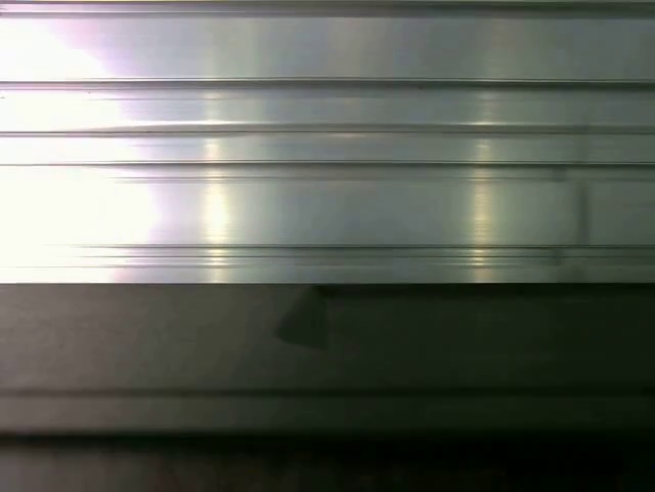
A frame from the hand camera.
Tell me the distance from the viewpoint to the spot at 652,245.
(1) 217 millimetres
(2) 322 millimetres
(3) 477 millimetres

1

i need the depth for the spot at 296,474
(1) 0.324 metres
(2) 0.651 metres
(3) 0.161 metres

3

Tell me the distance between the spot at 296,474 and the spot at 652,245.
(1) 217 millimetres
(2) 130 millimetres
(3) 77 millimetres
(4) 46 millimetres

1

